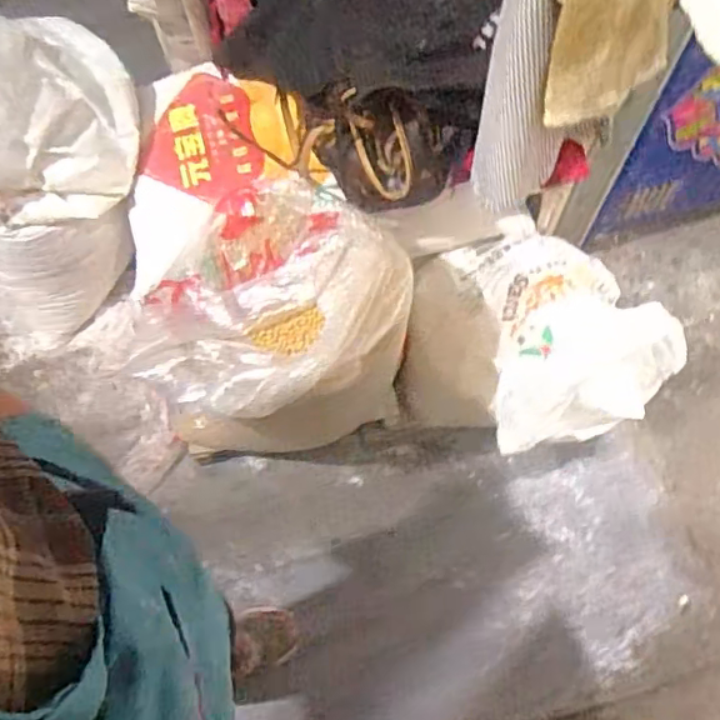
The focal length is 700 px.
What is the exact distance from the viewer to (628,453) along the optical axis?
1374mm

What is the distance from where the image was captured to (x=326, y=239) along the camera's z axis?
1.013 meters

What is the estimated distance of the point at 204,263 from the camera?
41.27 inches

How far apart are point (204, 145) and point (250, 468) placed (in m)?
0.589

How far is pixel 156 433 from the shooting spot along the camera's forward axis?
1.344m

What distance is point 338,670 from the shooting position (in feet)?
3.989

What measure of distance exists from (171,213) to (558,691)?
1.068 m

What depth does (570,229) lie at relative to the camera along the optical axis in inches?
51.67

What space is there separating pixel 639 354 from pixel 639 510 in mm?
348

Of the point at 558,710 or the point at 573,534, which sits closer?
the point at 558,710

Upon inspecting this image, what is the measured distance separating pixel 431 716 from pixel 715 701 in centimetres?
48.2

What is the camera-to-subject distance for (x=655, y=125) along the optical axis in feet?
3.743

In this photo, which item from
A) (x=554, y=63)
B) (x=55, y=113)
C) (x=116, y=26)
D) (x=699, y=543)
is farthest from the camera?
(x=116, y=26)

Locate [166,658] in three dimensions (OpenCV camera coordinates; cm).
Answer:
(-9.9, 15.5, 37.1)

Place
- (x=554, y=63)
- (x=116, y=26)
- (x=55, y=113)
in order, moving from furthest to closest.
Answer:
(x=116, y=26) → (x=55, y=113) → (x=554, y=63)

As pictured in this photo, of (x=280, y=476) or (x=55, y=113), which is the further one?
(x=280, y=476)

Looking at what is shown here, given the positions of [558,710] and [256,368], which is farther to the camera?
[558,710]

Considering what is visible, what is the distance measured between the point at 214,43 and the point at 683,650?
4.448ft

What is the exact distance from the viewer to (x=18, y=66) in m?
1.087

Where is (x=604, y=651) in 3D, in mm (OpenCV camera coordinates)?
(427, 508, 1201)

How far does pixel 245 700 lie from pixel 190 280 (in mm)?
703

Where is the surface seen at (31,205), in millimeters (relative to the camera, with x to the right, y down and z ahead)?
(-531, -251, 1175)

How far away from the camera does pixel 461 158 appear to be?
1.072 meters
